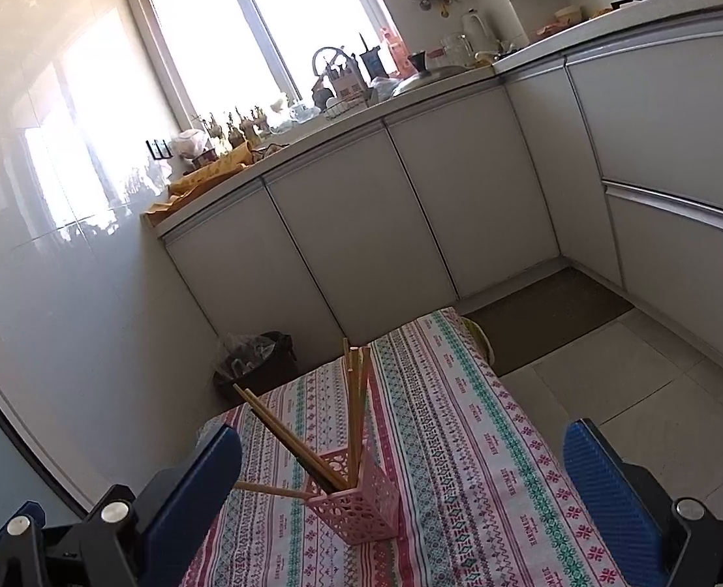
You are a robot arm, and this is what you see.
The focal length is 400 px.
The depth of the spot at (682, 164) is 509 mm.
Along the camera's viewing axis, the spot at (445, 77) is 1138 mm out.
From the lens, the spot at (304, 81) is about 1635 mm away.
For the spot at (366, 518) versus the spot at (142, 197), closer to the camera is the spot at (366, 518).
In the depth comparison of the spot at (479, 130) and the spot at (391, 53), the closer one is the spot at (479, 130).
